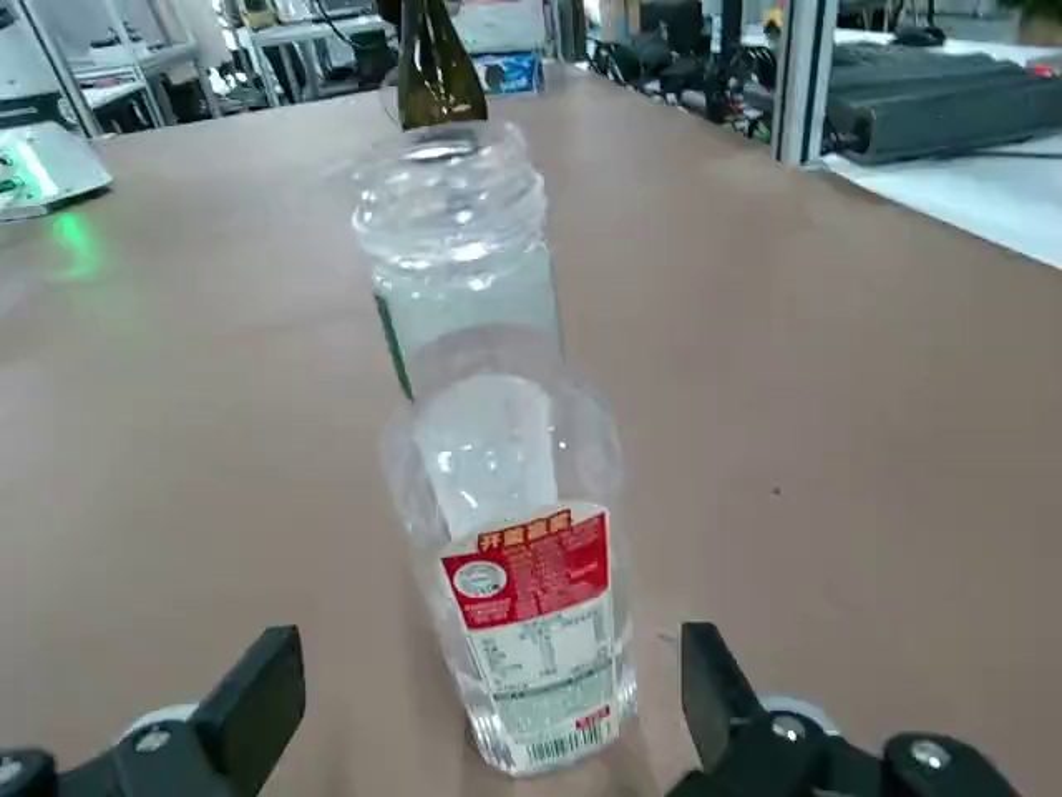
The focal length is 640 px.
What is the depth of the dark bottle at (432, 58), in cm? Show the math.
Real span ≈ 6.4 cm
Edges: (398, 66), (467, 52)
Span in the image = sqrt((467 - 398)^2 + (66 - 52)^2) = 70 px
Depth = focal length * real span / span in the image = 640 * 6.4 / 70 = 58.5 cm
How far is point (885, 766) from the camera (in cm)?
10.0
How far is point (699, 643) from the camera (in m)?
0.145
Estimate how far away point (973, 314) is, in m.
0.429
